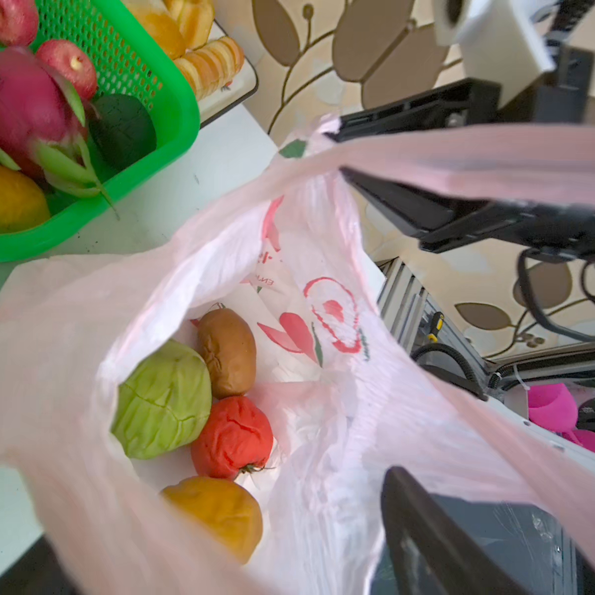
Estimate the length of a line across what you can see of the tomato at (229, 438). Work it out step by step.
True span ~ 7.1 cm
Edge pixels: (191, 454), (269, 422)
Span in the image = sqrt((269 - 191)**2 + (454 - 422)**2) = 84 px
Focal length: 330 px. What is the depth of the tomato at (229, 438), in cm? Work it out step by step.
Distance from the camera = focal length * true span / span in the image = 330 * 7.1 / 84 = 27.9 cm
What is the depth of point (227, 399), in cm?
30.1
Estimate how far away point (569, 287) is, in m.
0.502
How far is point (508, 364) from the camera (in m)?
0.616
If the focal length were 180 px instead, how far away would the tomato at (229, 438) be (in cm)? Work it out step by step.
Distance from the camera = focal length * true span / span in the image = 180 * 7.1 / 84 = 15.2 cm
